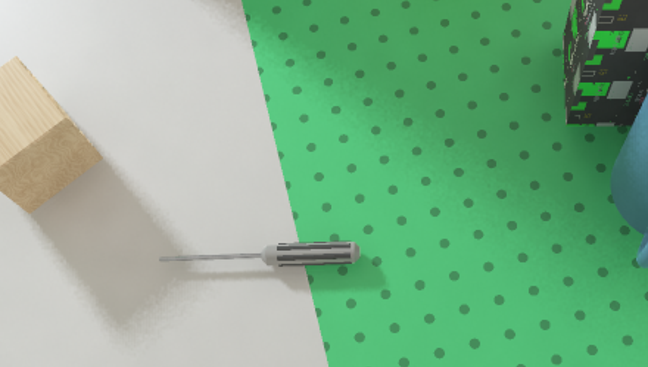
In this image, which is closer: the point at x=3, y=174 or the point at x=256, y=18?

the point at x=3, y=174

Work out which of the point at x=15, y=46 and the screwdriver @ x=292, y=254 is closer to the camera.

the screwdriver @ x=292, y=254

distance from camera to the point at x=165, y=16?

about 23.8 in

